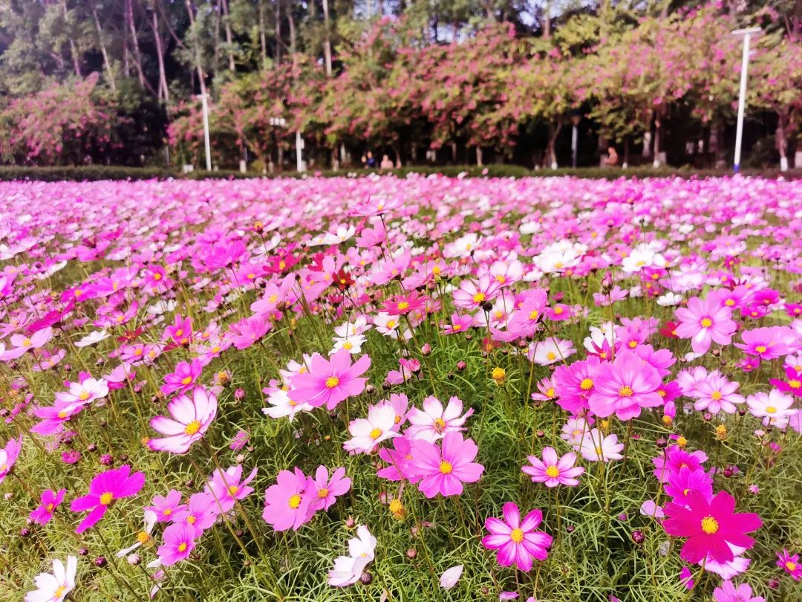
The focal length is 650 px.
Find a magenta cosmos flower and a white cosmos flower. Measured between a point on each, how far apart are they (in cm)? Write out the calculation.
Magenta cosmos flower: pixel (710, 527), depth ≈ 51.2 cm
White cosmos flower: pixel (353, 560), depth ≈ 54.4 cm
Difference across the image ≈ 28.6 cm
Depth difference = 54.4 - 51.2 = 3.2 cm
Distance = sqrt(difference across the image^2 + depth difference^2) = sqrt(28.6^2 + 3.2^2) = 28.8 cm
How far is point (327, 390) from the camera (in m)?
0.555
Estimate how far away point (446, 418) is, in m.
0.569
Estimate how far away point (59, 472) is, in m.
0.702
